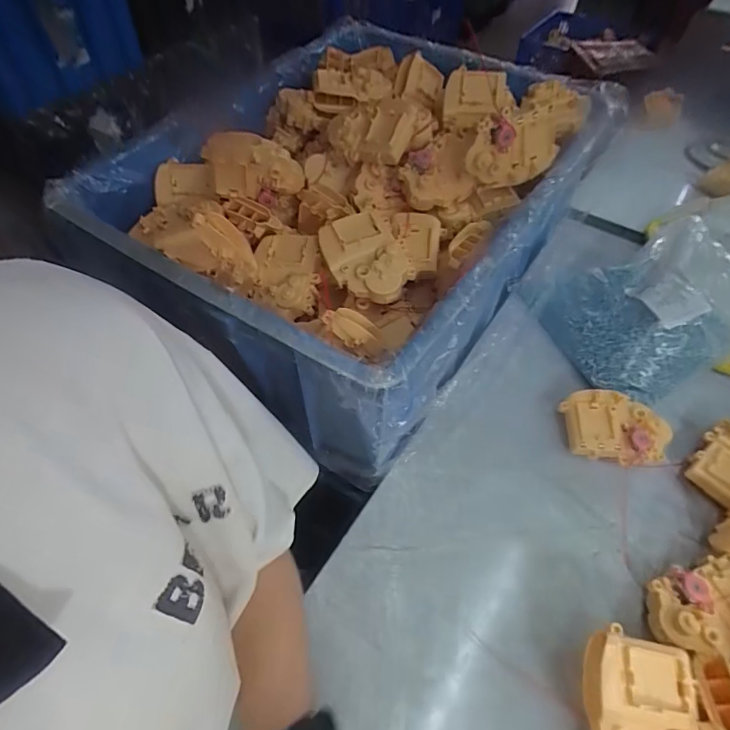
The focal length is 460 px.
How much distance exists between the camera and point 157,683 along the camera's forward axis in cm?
20.9

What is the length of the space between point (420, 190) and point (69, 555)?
0.426 m

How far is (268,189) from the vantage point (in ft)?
1.600

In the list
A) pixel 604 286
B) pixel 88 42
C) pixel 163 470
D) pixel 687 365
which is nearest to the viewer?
pixel 163 470

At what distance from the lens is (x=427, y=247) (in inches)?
17.36

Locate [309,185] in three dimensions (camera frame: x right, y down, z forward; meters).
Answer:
(-0.061, -0.198, 0.503)

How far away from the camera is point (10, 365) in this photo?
16.3cm

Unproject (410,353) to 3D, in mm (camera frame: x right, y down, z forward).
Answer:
(33, -8, 336)

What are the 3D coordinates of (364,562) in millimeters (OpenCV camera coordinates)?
(-1, 176, 408)

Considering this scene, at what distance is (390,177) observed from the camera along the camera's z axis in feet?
1.651

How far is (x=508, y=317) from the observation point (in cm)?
52.9

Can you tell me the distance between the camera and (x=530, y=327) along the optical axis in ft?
1.759

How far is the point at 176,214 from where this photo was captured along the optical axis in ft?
1.569

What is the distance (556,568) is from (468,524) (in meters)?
0.081

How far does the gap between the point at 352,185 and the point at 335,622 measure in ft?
1.403

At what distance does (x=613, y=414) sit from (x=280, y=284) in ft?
1.184

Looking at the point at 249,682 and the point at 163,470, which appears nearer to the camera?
the point at 163,470

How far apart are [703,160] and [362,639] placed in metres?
0.995

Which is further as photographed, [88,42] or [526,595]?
[88,42]

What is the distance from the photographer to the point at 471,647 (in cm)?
37.2

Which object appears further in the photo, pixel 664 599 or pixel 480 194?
pixel 480 194

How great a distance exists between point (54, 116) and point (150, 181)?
2.836ft

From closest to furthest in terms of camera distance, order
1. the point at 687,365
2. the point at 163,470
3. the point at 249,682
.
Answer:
the point at 163,470 < the point at 249,682 < the point at 687,365
